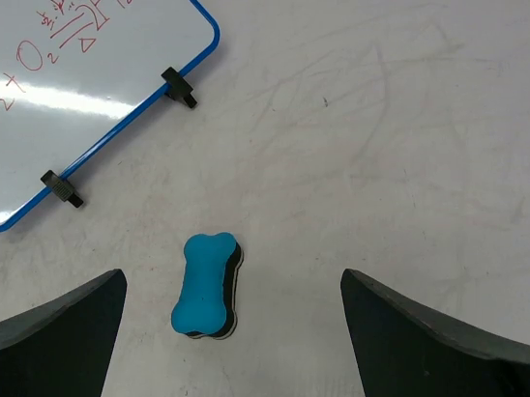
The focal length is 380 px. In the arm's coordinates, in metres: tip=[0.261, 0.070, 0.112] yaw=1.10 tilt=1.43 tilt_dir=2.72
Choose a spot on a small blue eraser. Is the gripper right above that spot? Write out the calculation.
Small blue eraser: at (205, 313)
Going straight down, the gripper lands at: (290, 346)
Error right in the picture ≈ -0.050 m
Error up in the picture ≈ 0.021 m
Picture right, in the arm's axes = (cos(yaw), sin(yaw)) = (cos(1.10), sin(1.10)) = (0.454, 0.891)
Picture up, in the arm's axes = (-sin(yaw), cos(yaw)) = (-0.891, 0.454)
Move = error right × picture right + error up × picture up = -0.050 × (0.454, 0.891) + 0.021 × (-0.891, 0.454) = (-0.041, -0.035) m
Goal = tip + move = (0.261, 0.070) + (-0.041, -0.035) = (0.220, 0.035) m
Distance to move = √((-0.041)² + (-0.035)²) = 0.054 m
Lined up (within 0.02 m)? 0.054 ≥ 0.02, so no
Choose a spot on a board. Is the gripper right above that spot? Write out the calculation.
Board: at (35, 82)
Going straight down, the gripper lands at: (290, 346)
Error right in the picture ≈ -0.206 m
Error up in the picture ≈ 0.245 m
Picture right, in the arm's axes = (cos(yaw), sin(yaw)) = (cos(1.10), sin(1.10)) = (0.454, 0.891)
Picture up, in the arm's axes = (-sin(yaw), cos(yaw)) = (-0.891, 0.454)
Move = error right × picture right + error up × picture up = -0.206 × (0.454, 0.891) + 0.245 × (-0.891, 0.454) = (-0.312, -0.072) m
Goal = tip + move = (0.261, 0.070) + (-0.312, -0.072) = (-0.051, -0.002) m
Distance to move = √((-0.312)² + (-0.072)²) = 0.320 m
Lined up (within 0.02 m)? 0.320 ≥ 0.02, so no
